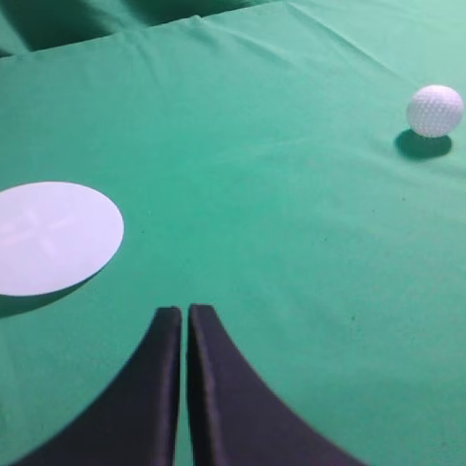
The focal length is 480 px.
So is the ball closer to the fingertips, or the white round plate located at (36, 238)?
Of the white round plate and the ball, the fingertips are closer to the white round plate.
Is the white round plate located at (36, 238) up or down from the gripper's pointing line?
For pointing at the white round plate located at (36, 238), the required vertical shift in the gripper's frame is down.
